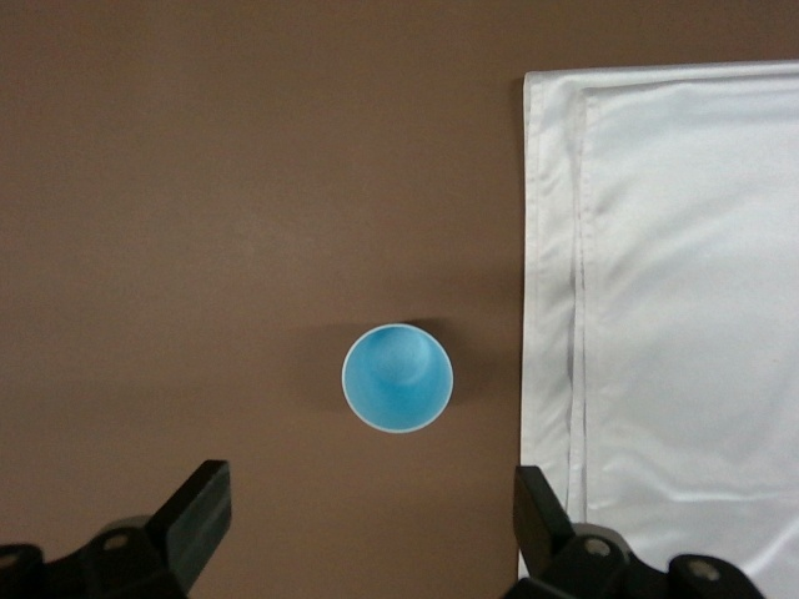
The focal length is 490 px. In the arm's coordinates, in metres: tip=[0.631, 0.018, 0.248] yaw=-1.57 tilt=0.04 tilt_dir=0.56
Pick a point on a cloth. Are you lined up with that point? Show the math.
Cloth: at (662, 379)
Where the gripper would land: (398, 361)
Offset right in the picture ≈ 0.226 m
Offset up in the picture ≈ -0.019 m
Picture right, in the arm's axes = (cos(yaw), sin(yaw)) = (cos(-1.57), sin(-1.57)) = (0.001, -1.000)
Picture up, in the arm's axes = (-sin(yaw), cos(yaw)) = (1.000, 0.001)
Move = offset right × picture right + offset up × picture up = 0.226 × (0.001, -1.000) + (-0.019) × (1.000, 0.001) = (-0.019, -0.226) m
New position = tip + move = (0.631, 0.018) + (-0.019, -0.226) = (0.612, -0.208) m
Length of the move = √((-0.019)² + (-0.226)²) = 0.227 m
Lined up (within 0.02 m)? 0.227 ≥ 0.02, so no
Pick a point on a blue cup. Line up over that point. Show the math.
Blue cup: at (397, 368)
Where the gripper would land: (398, 361)
Offset right in the picture ≈ -0.001 m
Offset up in the picture ≈ -0.006 m
Picture right, in the arm's axes = (cos(yaw), sin(yaw)) = (cos(-1.57), sin(-1.57)) = (0.001, -1.000)
Picture up, in the arm's axes = (-sin(yaw), cos(yaw)) = (1.000, 0.001)
Move = offset right × picture right + offset up × picture up = -0.001 × (0.001, -1.000) + (-0.006) × (1.000, 0.001) = (-0.006, 0.001) m
New position = tip + move = (0.631, 0.018) + (-0.006, 0.001) = (0.625, 0.019) m
Length of the move = √((-0.006)² + 0.001²) = 0.006 m
Lined up to begin with (within 0.02 m)? 0.006 < 0.02, so yes
